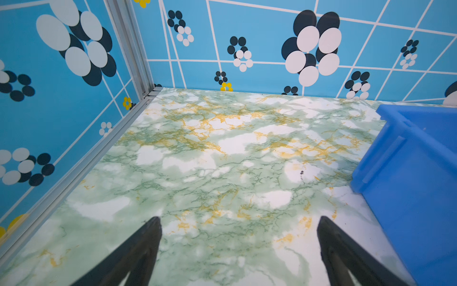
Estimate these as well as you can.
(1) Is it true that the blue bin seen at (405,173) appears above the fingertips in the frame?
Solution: Yes.
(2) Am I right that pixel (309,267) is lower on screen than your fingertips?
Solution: Yes.
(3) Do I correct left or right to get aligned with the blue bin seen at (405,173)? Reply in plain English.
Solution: The blue bin seen at (405,173) is positioned to the gripper's right.
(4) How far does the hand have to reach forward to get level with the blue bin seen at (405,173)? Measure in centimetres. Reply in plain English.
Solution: The fingertips would draw even with the blue bin seen at (405,173) after a forward move of 6.7 cm.
